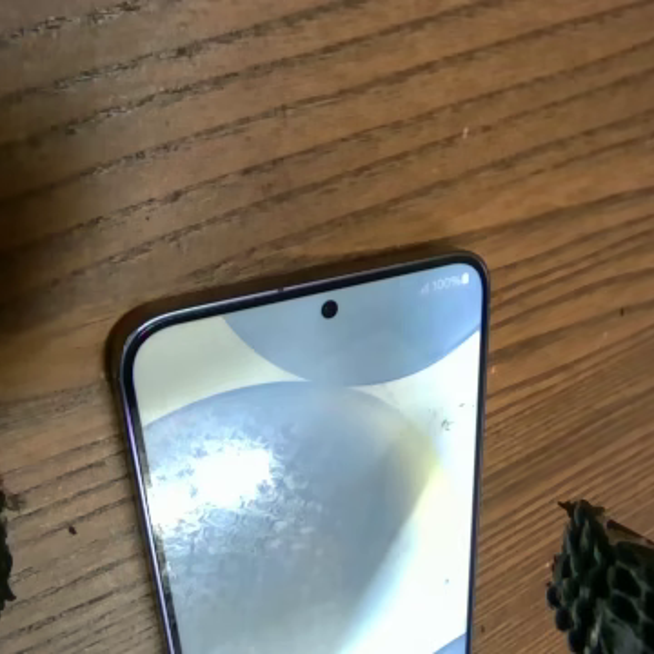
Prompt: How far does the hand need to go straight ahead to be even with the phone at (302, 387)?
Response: 2.2 cm

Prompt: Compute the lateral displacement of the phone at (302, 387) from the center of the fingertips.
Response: Right by 0.4 cm

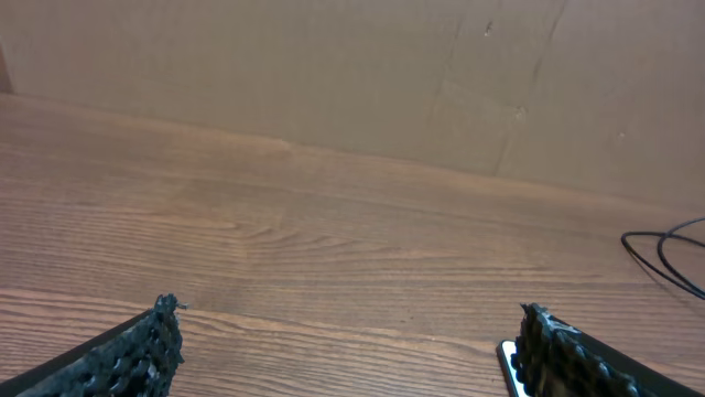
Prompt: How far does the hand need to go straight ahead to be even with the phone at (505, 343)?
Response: 15.3 cm

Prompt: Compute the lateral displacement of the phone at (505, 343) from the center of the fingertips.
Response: Right by 13.2 cm

